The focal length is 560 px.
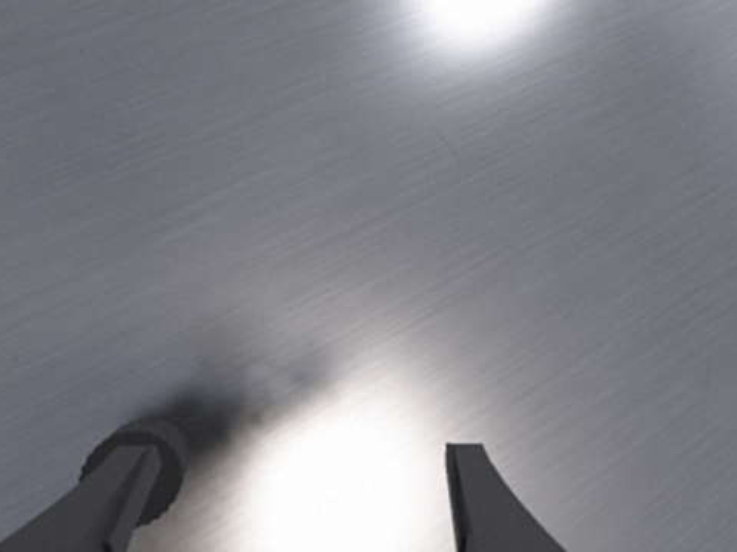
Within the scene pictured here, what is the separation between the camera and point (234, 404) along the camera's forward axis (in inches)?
7.82

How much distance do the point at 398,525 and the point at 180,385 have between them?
0.10m

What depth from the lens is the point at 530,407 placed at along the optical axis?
0.737 feet

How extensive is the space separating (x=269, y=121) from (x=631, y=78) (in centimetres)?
16.7

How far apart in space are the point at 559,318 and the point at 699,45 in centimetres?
15.5

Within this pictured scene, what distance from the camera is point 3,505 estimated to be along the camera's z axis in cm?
18.0

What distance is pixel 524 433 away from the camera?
223 millimetres

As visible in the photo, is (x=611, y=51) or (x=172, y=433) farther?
(x=611, y=51)

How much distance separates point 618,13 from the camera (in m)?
0.26

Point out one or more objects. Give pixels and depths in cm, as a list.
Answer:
- cap (169, 459): 16.8 cm

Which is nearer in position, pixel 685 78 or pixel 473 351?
pixel 473 351

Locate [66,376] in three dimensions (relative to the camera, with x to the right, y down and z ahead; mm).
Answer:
(-100, 33, 188)

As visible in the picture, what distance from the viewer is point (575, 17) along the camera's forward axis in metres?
0.25

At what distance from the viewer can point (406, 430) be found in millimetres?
212

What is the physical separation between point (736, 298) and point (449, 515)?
168mm

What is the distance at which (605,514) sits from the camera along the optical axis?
0.747 ft

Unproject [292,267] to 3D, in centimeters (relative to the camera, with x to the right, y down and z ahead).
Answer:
(-2.8, -0.3, 20.8)
